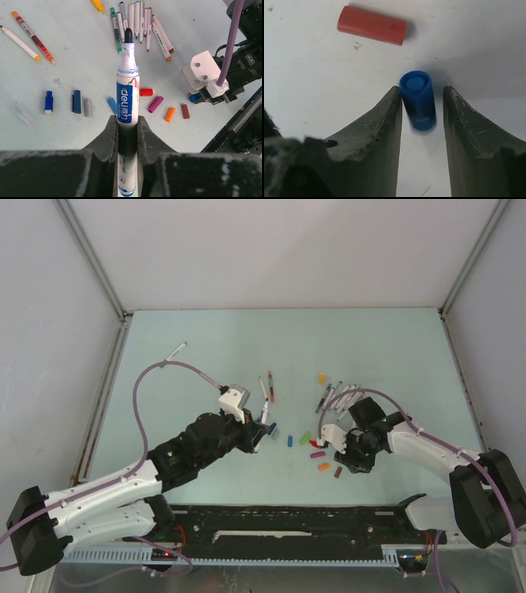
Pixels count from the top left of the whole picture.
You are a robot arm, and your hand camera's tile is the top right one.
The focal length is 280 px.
Input: What's the depth to the blue cap at (416, 90)?
A: 129 mm
B: 200 mm
Output: A: 129 mm
Input: What's the depth to the brown cap at (372, 25)?
A: 126 mm
B: 62 mm
Output: A: 126 mm
Input: The brown cap at (372, 25): how wide?
A: 27 mm
B: 12 mm
Output: B: 12 mm
Input: How wide should I open the fingers to get around the blue cap at (416, 90)?
Output: 14 mm
Input: Could you tell me how long the brown cap at (372, 25) is in the real world?
A: 6 mm
B: 18 mm
C: 31 mm
D: 11 mm
Output: C: 31 mm
Input: Find the real distance, not the image one, between the blue cap at (416, 90) and the brown cap at (372, 25).
A: 7 mm
B: 20 mm
C: 36 mm
D: 12 mm
Output: C: 36 mm
